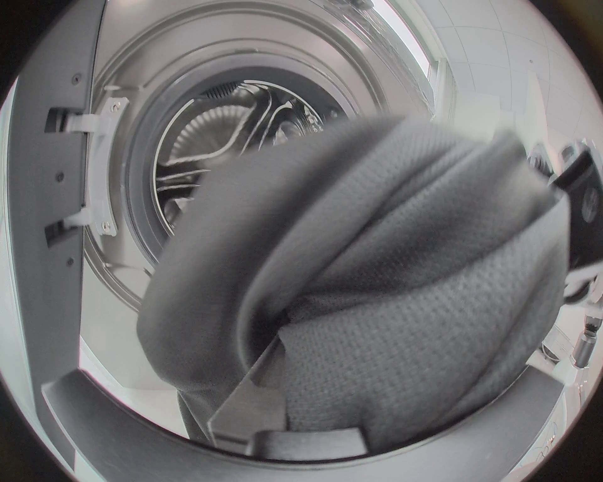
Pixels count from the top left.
> please estimate depth for the surface at <281, 120>
[A] 127 cm [B] 71 cm [C] 22 cm [D] 40 cm
D
> please estimate depth for the surface at <157, 166>
[A] 29 cm [B] 14 cm
A
> please estimate depth for the surface at <279, 116>
[A] 74 cm [B] 39 cm [C] 140 cm
B
> please estimate depth for the surface at <330, 93>
[A] 15 cm [B] 29 cm
A
> please estimate depth for the surface at <285, 120>
[A] 41 cm [B] 110 cm [C] 25 cm [D] 67 cm
A
